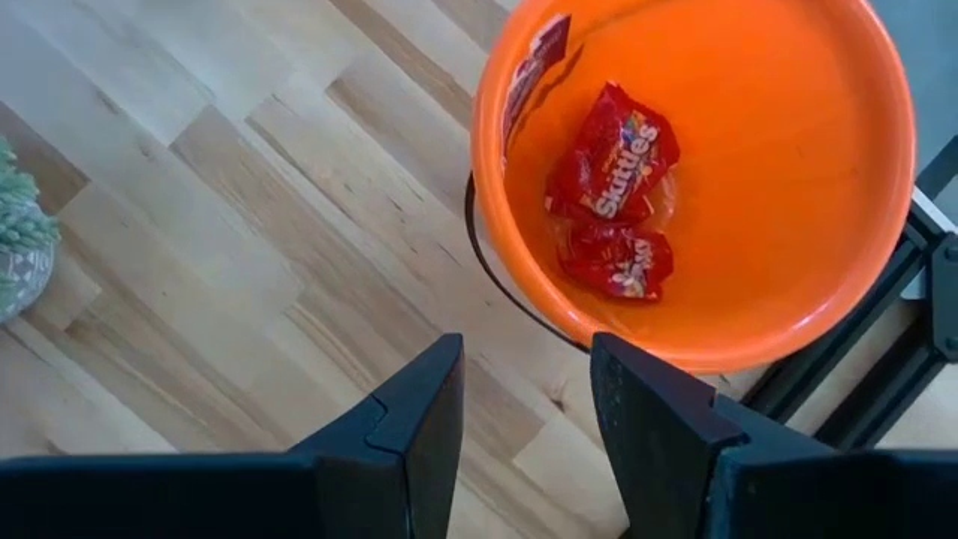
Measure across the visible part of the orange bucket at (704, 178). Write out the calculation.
True span ≈ 17.0 cm
Opposite edges: (469, 187), (912, 187)
Apparent span = 912 − 469 = 443 px
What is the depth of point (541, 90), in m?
0.244
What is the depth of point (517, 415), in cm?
31.0
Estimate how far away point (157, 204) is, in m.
0.292
